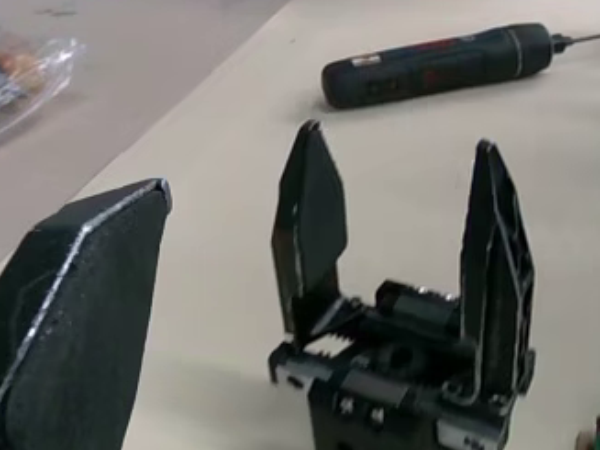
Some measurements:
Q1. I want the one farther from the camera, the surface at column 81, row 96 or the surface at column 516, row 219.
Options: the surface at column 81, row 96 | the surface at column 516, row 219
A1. the surface at column 81, row 96

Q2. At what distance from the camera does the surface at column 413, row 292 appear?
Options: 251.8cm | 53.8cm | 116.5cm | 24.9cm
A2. 24.9cm

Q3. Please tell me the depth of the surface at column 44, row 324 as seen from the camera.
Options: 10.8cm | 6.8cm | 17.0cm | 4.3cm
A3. 6.8cm

